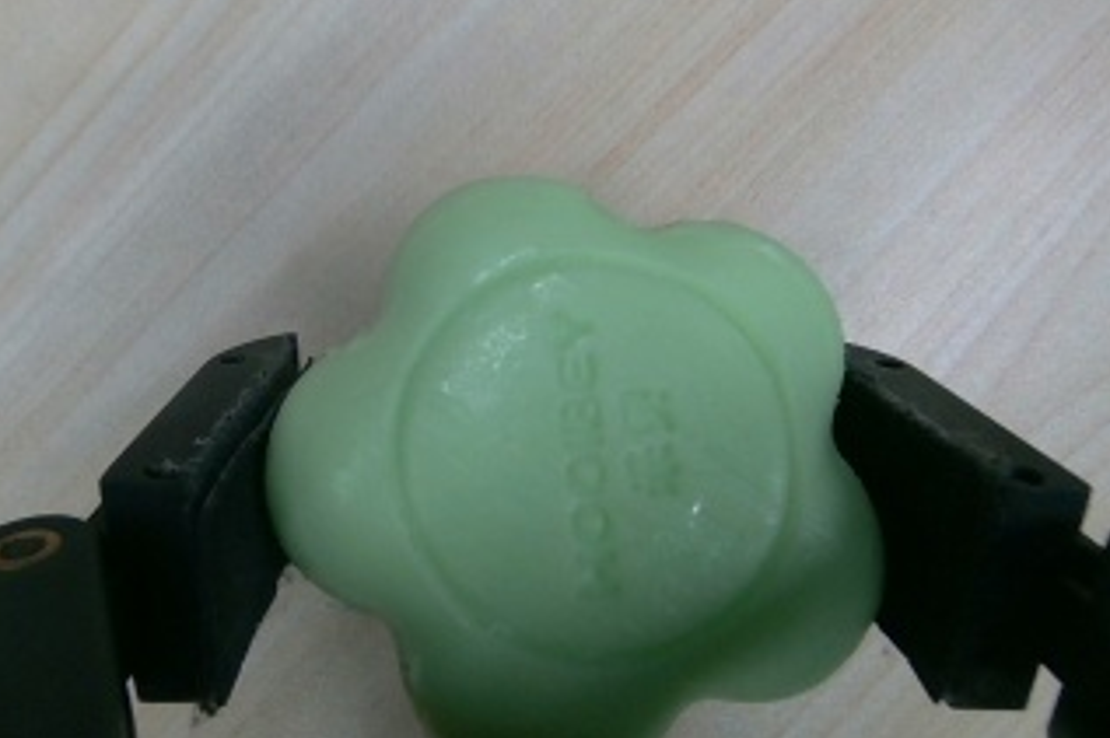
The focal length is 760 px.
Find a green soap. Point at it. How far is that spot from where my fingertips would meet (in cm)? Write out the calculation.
Where the fingertips would meet: at (548, 390), depth ~ 11.4 cm
Green soap: at (562, 487), depth ~ 7.3 cm
Forward = object depth - fingertip depth = 7.3 - 11.4 = -4.1 cm
Right of the fingertips ~ -0.2 cm
Down from the fingertips ~ 0.7 cm
Distance = sqrt(forward**2 + right**2 + down**2) = sqrt((-4.1)**2 + (-0.2)**2 + 0.7**2) = 4.2 cm
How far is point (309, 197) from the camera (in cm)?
13.1
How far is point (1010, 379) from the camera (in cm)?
13.2
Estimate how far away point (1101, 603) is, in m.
0.062
